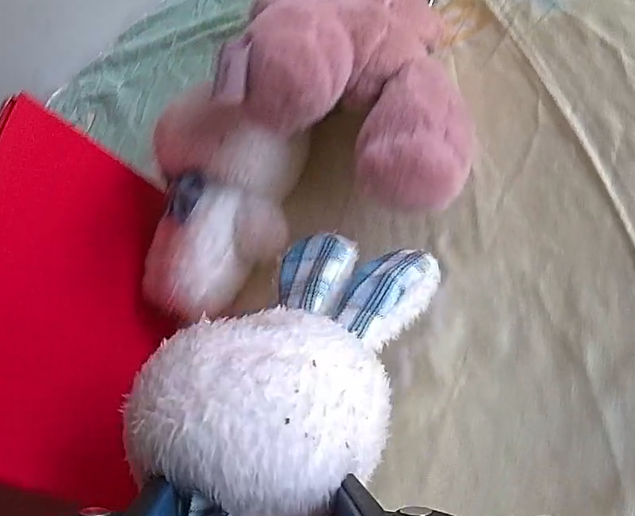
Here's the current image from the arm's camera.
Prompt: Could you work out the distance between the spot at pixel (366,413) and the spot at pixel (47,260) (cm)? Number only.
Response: 18.3

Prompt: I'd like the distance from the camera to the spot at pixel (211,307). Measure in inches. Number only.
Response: 10.4

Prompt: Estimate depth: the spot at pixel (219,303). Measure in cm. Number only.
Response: 26.4

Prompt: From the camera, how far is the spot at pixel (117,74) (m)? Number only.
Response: 0.579

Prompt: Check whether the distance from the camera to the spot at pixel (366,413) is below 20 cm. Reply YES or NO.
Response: YES.

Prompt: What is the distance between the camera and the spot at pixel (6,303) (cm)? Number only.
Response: 22.4

